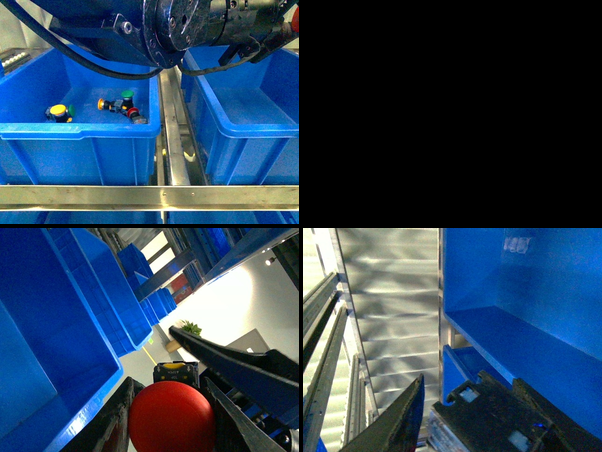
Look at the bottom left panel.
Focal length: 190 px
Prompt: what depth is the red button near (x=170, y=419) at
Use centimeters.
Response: 7.4

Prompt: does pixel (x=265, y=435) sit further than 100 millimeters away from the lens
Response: no

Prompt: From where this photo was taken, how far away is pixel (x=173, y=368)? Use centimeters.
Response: 9.9

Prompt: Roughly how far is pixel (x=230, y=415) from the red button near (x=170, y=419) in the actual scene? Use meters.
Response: 0.023

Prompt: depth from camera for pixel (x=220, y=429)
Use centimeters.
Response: 7.8

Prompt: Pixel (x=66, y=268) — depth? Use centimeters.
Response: 34.2

